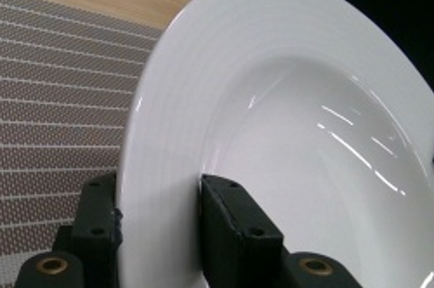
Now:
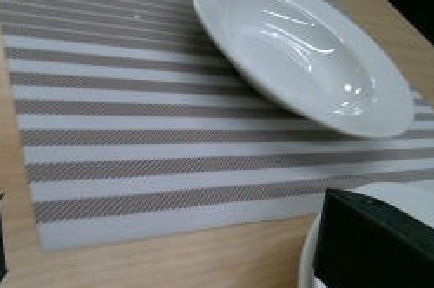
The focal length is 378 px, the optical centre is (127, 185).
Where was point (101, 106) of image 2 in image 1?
out of view
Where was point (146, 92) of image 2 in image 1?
out of view
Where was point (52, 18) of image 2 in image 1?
out of view
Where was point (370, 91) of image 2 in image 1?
hidden
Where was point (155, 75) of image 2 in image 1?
out of view
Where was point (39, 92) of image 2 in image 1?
out of view
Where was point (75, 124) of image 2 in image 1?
out of view
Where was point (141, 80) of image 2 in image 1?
out of view
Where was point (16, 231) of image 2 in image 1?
out of view
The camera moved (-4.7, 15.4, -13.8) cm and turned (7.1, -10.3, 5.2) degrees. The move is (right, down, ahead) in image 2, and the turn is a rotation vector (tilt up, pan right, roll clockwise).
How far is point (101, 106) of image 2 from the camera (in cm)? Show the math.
In image 1: out of view, so can't triangulate
Depth ≈ 23.3 cm
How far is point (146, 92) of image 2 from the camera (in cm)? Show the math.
In image 1: out of view, so can't triangulate
Depth ≈ 25.6 cm
